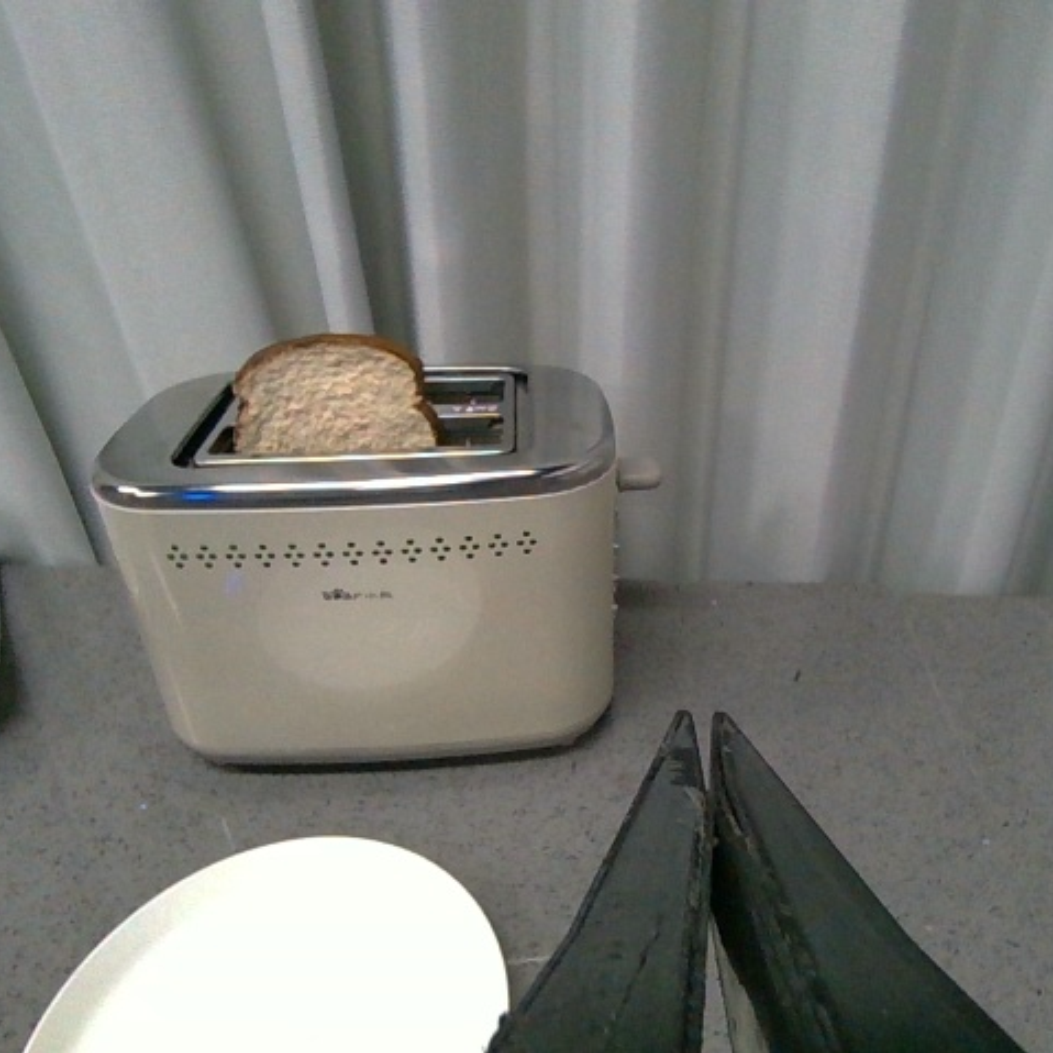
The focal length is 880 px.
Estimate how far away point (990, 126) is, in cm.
52.3
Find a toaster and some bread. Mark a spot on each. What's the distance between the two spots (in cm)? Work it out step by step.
Toaster: at (348, 605), depth: about 42.3 cm
Bread: at (328, 394), depth: about 42.3 cm
Difference across the image: about 10.3 cm
Depth difference = 42.3 - 42.3 = 0.0 cm
Distance = sqrt(difference across the image^2 + depth difference^2) = sqrt(10.3^2 + 0.0^2) = 10.3 cm
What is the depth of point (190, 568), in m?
0.407
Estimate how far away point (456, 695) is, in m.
0.457
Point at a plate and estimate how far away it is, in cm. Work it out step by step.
Location: (328, 944)
Opposite edges: (97, 946), (497, 946)
Span in the image = 497 - 97 = 400 px
Actual span: about 17.3 cm
Distance = focal length * actual span / span in the image = 880 * 17.3 / 400 = 38.1 cm
